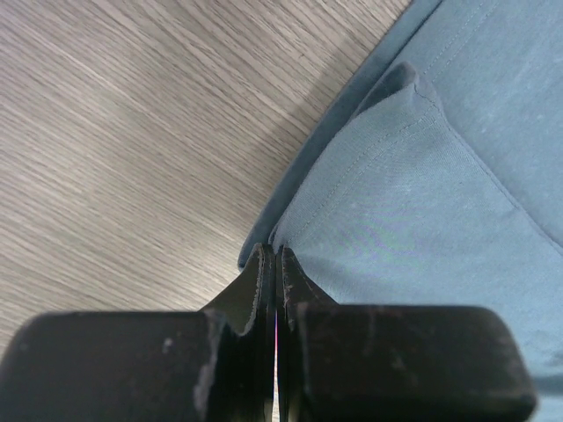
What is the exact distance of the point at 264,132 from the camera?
6.34 inches

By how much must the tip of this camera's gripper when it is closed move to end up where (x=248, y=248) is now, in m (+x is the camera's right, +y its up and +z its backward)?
(-0.014, 0.000, -0.027)

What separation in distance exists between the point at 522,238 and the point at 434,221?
5.9 centimetres

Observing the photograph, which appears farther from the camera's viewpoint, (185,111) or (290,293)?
(185,111)

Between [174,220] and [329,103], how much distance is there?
93mm

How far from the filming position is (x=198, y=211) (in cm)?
16.9

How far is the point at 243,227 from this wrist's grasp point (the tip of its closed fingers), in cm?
3.3

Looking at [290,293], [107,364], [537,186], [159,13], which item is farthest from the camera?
[537,186]

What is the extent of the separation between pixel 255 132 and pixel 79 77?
77mm

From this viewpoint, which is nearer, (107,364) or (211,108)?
(107,364)

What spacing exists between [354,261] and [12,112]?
17.3cm

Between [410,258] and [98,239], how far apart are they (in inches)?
6.41

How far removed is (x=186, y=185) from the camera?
16.4cm

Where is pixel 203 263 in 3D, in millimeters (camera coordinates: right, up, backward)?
(-41, -26, -179)

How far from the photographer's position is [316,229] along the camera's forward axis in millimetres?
176

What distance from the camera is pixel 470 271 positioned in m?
0.200

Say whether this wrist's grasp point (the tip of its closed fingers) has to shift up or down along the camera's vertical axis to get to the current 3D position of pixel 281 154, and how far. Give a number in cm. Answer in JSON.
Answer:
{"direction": "up", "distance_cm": 4.6}

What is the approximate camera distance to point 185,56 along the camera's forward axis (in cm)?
14.6

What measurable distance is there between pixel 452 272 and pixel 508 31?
0.126m

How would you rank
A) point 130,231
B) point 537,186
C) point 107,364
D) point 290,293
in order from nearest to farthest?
1. point 107,364
2. point 290,293
3. point 130,231
4. point 537,186

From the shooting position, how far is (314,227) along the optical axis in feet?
0.576

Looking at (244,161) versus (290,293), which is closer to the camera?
(290,293)

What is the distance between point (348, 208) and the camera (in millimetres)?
175

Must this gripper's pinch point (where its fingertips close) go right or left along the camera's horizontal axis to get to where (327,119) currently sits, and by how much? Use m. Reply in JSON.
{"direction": "right", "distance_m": 0.025}

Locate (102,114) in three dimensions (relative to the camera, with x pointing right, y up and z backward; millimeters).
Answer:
(-78, 43, -149)

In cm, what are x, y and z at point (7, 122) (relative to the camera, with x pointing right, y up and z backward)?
(-11.7, 3.8, -14.5)

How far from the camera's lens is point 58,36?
0.137m
